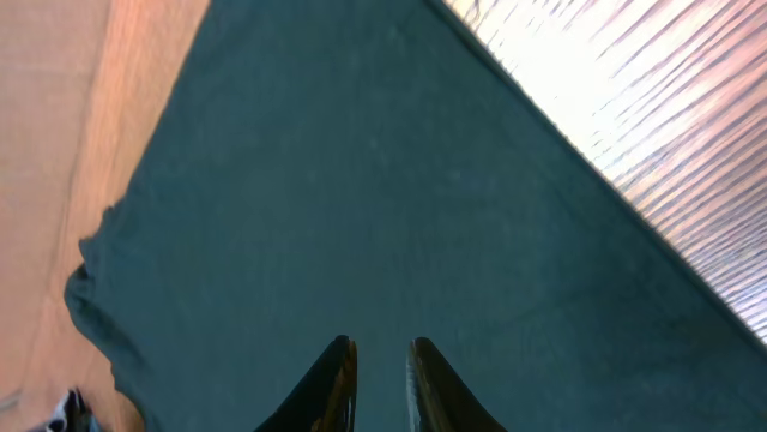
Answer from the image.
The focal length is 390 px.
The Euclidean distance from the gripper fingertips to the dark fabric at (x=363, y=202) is 179 millimetres.
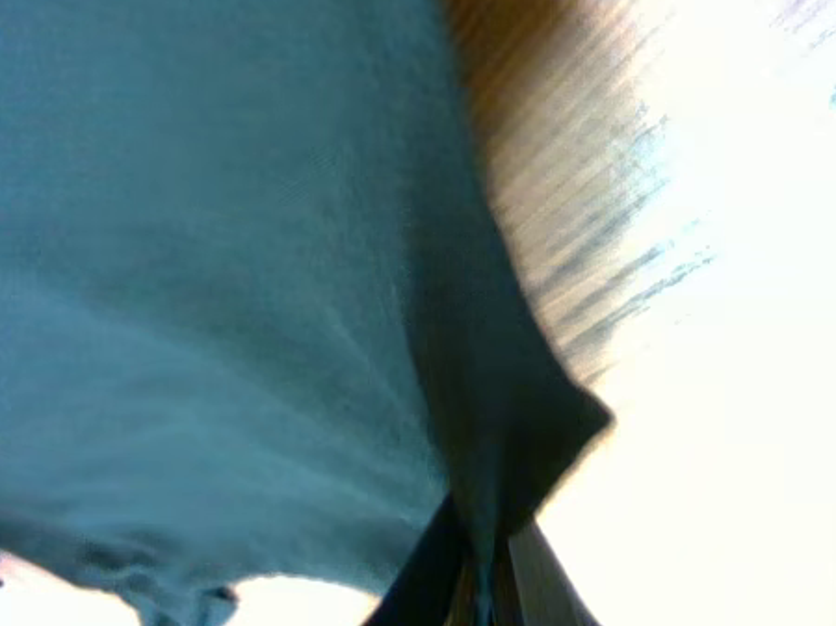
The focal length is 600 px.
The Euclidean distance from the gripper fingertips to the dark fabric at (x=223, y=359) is 128 millimetres.
